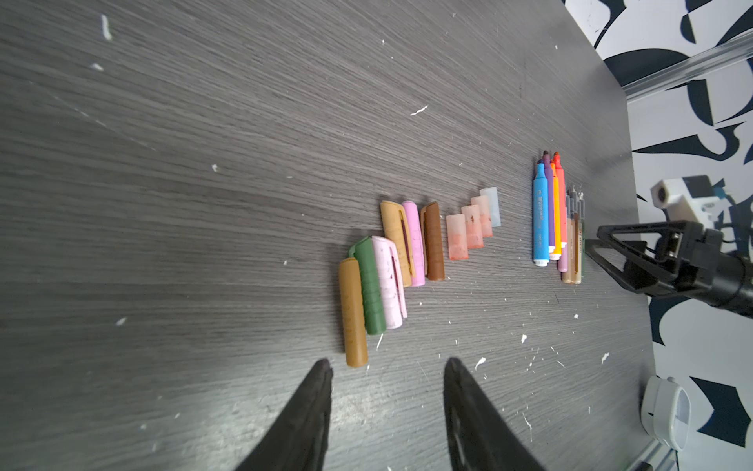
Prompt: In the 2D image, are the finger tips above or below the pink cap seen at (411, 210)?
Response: In the 2D image, the finger tips are below the pink cap seen at (411, 210).

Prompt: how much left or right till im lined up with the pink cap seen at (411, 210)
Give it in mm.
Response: About 21 mm to the right.

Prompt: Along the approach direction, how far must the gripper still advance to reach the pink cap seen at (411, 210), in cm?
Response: The pink cap seen at (411, 210) is 11.7 cm ahead.

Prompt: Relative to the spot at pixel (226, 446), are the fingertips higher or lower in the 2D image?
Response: The fingertips are higher in the 2D image.

